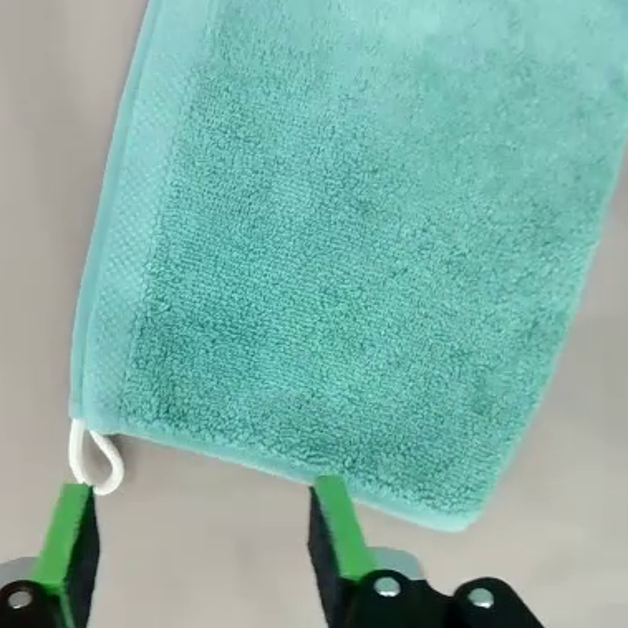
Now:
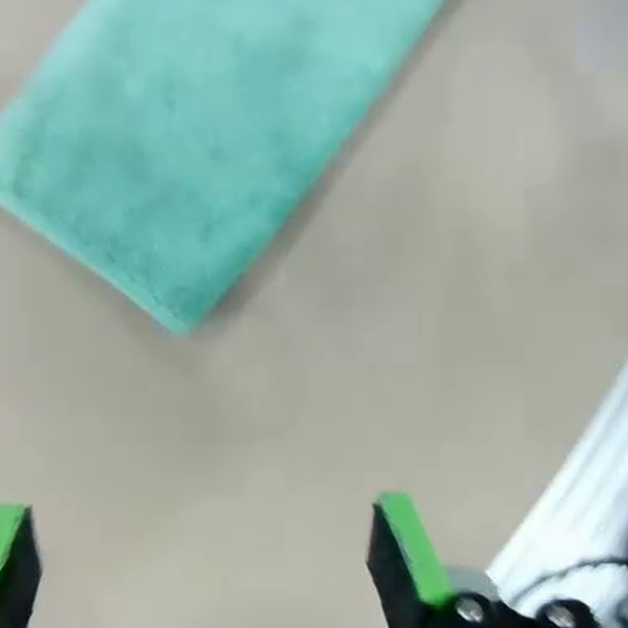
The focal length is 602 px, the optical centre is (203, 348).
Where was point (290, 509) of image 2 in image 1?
[585, 609]
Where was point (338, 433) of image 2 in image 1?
out of view
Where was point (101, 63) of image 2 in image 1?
[215, 158]
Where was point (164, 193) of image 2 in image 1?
[392, 340]
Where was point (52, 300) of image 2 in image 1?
[270, 523]
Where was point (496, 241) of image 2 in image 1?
out of view
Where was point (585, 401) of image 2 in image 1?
out of view
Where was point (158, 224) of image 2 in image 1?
[395, 387]
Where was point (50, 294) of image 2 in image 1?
[264, 516]
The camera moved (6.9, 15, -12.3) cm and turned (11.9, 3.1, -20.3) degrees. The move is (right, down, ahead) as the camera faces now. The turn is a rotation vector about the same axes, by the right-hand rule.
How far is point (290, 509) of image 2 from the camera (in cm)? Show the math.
Match in image 1: (585, 609)
Lens distortion: too large to triangulate
Depth ≈ 34.3 cm
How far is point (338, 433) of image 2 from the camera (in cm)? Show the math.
Match in image 1: out of view, so can't triangulate
Depth ≈ 33.7 cm
